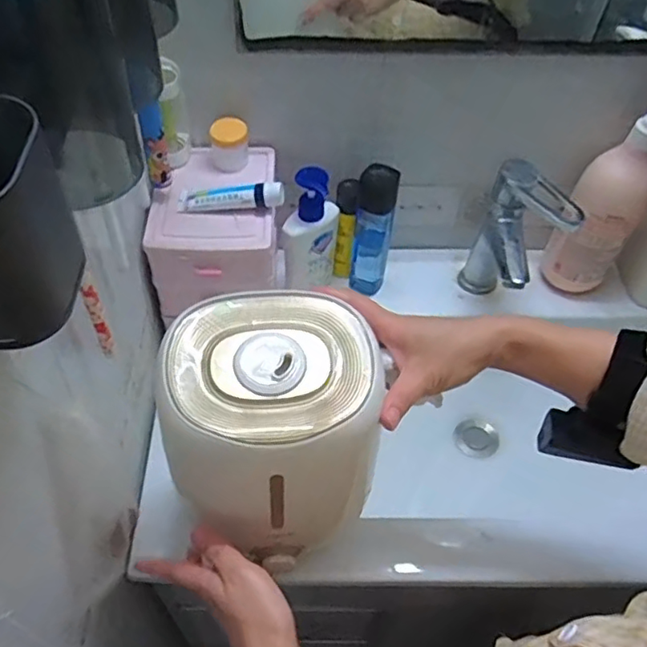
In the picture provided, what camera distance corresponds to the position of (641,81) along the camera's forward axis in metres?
0.677

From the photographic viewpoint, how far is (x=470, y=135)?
740 millimetres

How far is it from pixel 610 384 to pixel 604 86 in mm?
400

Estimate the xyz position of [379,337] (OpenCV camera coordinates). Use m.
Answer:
(0.042, 0.013, 0.460)

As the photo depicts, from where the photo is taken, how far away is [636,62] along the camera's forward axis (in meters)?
0.658

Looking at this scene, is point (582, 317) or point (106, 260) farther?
point (582, 317)

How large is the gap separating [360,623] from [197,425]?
477 mm

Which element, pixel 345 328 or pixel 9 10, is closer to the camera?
pixel 9 10

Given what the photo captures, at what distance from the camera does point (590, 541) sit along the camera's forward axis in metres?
0.690

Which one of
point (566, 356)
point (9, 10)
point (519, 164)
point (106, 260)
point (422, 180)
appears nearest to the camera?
point (9, 10)

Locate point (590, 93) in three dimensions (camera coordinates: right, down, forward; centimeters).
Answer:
(27.9, -23.6, 69.1)

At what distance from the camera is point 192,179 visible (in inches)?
27.19

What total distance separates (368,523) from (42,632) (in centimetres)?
33.0

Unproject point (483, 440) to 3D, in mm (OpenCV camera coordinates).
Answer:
(209, 157, 785)

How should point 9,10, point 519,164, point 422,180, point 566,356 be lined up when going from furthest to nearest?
1. point 422,180
2. point 519,164
3. point 566,356
4. point 9,10

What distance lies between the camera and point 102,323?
43.3 centimetres

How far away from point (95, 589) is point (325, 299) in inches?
11.61

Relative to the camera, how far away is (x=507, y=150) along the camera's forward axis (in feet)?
2.486

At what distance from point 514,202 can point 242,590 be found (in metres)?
0.506

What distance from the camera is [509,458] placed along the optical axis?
763 mm

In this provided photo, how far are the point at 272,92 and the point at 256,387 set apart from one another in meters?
0.397

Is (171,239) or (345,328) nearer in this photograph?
(345,328)

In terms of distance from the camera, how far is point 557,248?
0.772 meters
